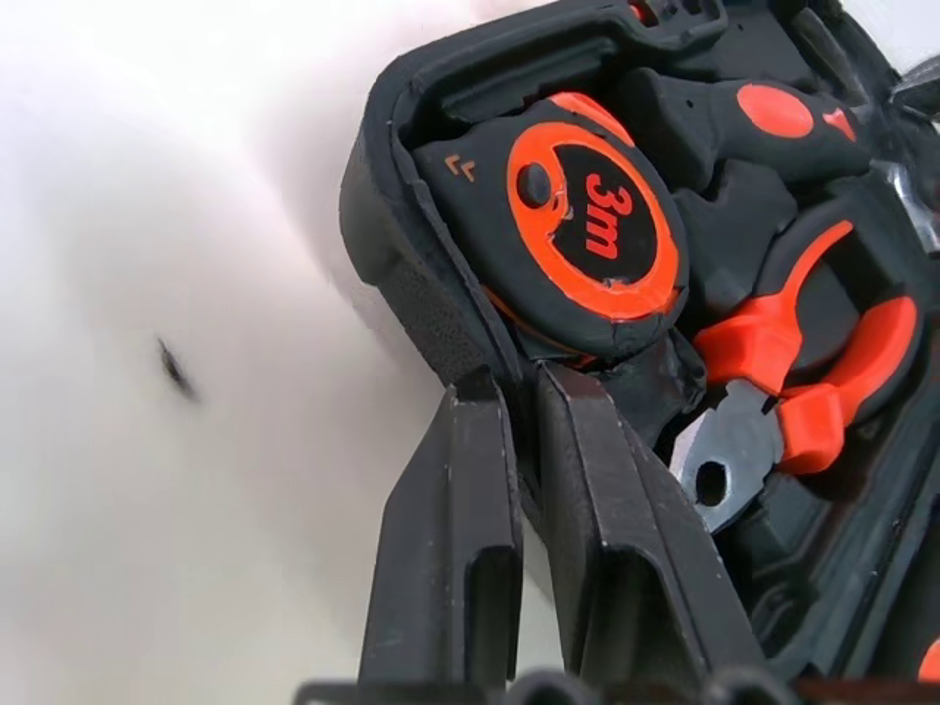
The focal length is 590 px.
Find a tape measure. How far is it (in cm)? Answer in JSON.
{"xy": [563, 219], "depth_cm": 9.7}
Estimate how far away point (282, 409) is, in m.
0.116
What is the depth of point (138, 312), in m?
0.115
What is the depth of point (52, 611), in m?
0.096
